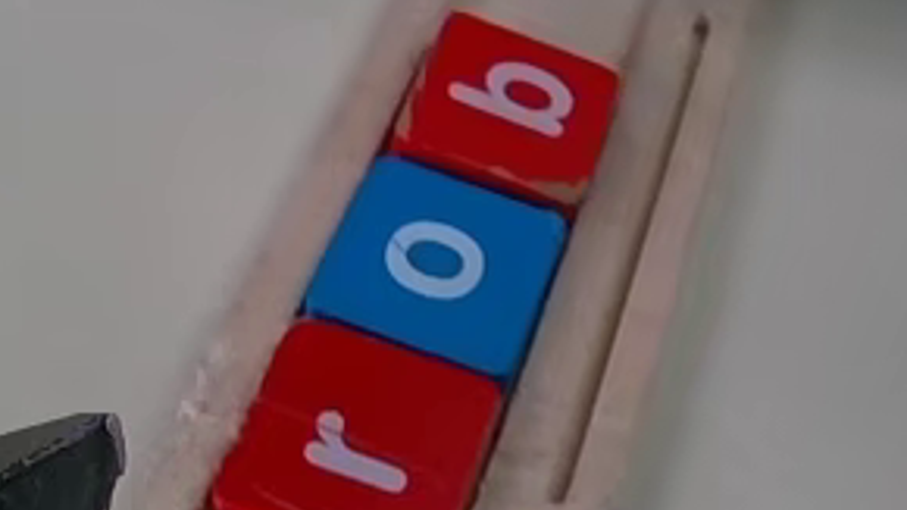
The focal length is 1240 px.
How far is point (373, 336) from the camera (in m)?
0.174
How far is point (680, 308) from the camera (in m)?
0.193
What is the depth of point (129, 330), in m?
0.177
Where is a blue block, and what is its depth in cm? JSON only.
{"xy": [442, 267], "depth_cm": 18.2}
